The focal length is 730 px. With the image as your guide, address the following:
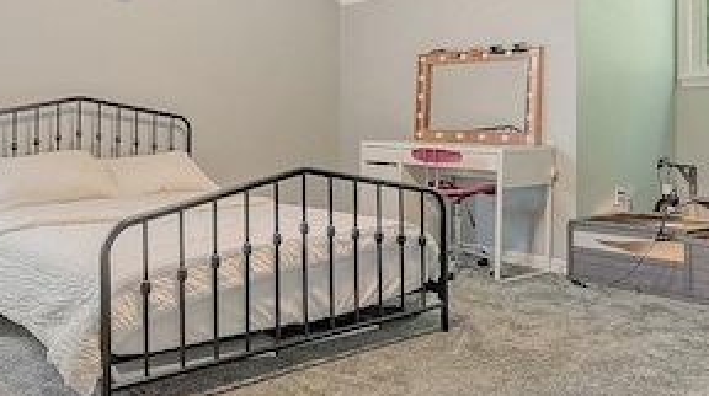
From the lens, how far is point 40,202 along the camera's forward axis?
3603 mm

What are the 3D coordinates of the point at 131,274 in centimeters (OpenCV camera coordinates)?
(-75, 25, 241)

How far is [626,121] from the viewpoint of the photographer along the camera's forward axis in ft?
16.4

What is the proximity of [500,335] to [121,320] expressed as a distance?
1.75 metres

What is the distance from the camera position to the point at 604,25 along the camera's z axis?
188 inches

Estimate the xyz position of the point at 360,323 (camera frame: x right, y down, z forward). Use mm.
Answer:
(4, 505, 3150)

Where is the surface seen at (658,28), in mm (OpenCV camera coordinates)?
(1989, -1160, 5155)

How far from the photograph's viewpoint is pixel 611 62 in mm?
4850

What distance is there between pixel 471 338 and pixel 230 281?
1.20 metres

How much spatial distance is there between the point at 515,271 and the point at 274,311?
233 centimetres

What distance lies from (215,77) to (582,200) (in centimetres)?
252

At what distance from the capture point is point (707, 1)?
5165 millimetres

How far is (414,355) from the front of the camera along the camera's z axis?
10.2 ft

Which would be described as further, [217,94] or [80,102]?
[217,94]

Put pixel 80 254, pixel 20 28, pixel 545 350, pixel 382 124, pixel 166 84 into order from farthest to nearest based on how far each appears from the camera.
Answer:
pixel 382 124 > pixel 166 84 > pixel 20 28 > pixel 545 350 > pixel 80 254

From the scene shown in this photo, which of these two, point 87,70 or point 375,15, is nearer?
point 87,70

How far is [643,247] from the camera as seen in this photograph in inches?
174

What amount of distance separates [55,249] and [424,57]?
3.32m

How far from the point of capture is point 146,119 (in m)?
4.72

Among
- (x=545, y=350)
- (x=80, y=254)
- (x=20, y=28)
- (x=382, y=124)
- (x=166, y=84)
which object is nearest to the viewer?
(x=80, y=254)

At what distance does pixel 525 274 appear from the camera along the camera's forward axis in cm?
473

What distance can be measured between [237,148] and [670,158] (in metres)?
2.95

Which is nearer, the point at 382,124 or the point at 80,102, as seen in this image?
the point at 80,102
